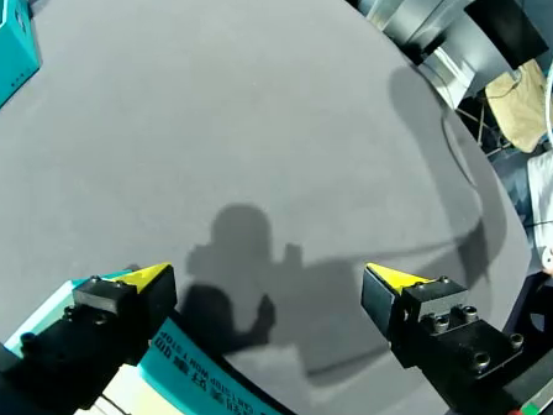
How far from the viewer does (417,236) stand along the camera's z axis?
36.6 centimetres

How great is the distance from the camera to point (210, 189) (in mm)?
319

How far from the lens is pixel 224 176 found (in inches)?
12.79

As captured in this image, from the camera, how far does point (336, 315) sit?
1.064 ft

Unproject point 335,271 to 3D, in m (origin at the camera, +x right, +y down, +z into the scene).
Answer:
(0.076, 0.085, 0.334)

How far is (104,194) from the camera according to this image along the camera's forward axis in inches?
11.38

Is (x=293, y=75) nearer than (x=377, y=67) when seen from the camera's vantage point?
Yes

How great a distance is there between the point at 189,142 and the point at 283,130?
0.129m

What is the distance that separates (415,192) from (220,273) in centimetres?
31.4

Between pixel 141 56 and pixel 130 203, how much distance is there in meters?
0.236

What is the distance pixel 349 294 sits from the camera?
33.2 cm

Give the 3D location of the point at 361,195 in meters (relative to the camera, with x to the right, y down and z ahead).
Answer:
(0.119, -0.015, 0.357)

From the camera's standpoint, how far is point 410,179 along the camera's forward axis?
37.9 centimetres

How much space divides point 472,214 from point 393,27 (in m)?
0.640

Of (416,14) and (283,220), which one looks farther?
(416,14)

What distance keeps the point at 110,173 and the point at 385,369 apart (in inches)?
19.17

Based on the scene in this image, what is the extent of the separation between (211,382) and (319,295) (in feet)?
0.566

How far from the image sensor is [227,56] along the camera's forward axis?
1.153 feet

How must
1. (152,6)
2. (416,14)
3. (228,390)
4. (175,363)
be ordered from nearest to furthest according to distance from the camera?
(175,363), (228,390), (152,6), (416,14)

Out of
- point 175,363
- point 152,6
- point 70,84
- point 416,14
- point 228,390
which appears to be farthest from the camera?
point 416,14

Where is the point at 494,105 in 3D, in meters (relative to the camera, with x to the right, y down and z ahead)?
(1.314, -0.559, 1.069)

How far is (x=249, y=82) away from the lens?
352 mm

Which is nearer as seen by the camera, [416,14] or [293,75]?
[293,75]
